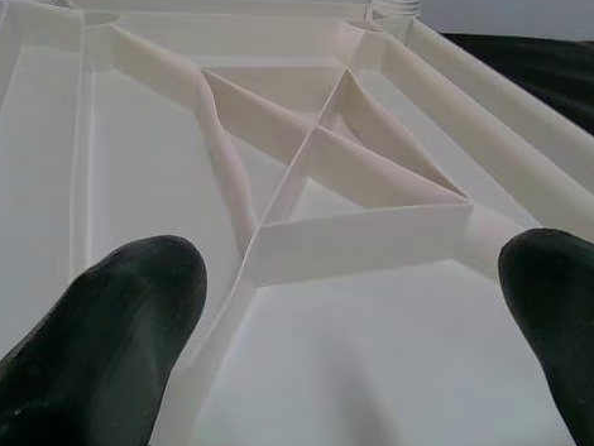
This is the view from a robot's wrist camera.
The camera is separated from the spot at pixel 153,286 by 80 mm.
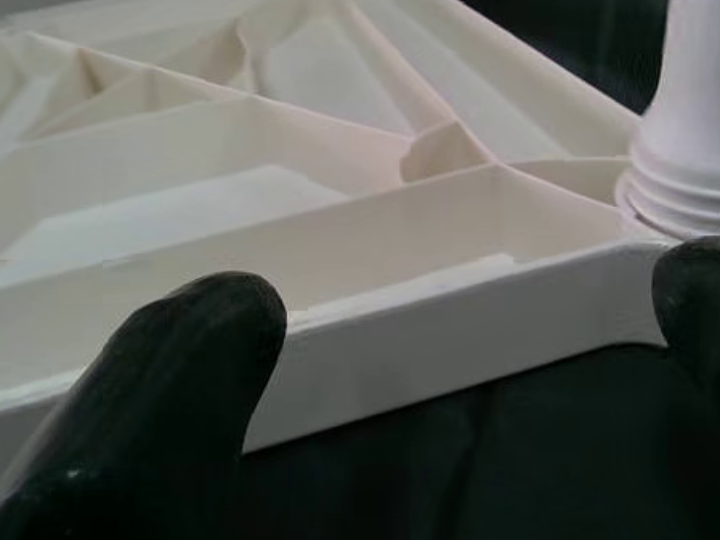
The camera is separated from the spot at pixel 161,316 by 78 mm.
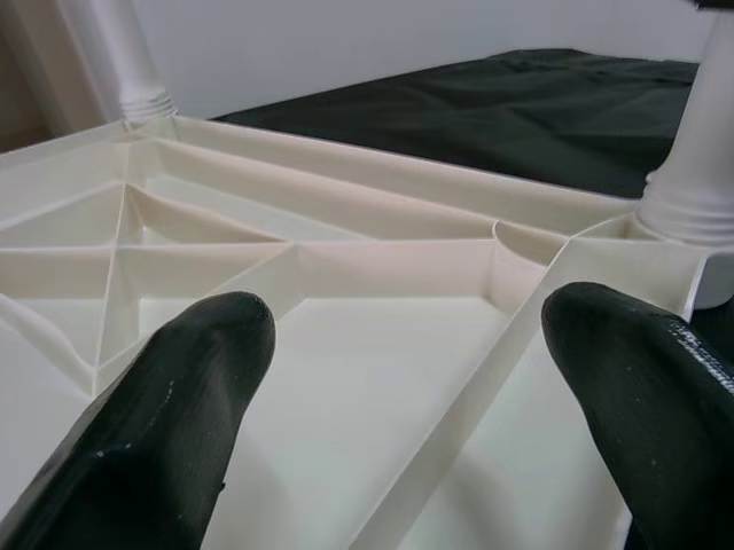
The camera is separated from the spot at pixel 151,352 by 69 mm.
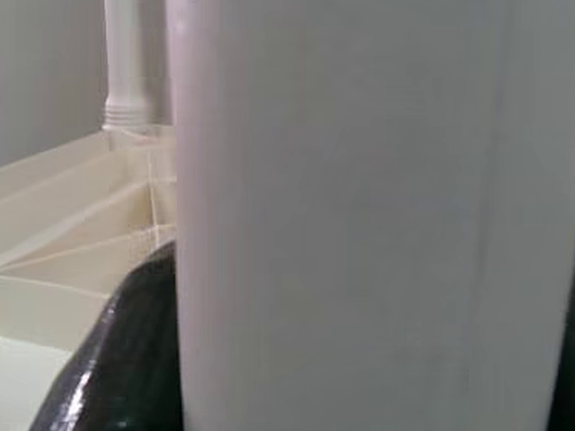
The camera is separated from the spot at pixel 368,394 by 55 mm.
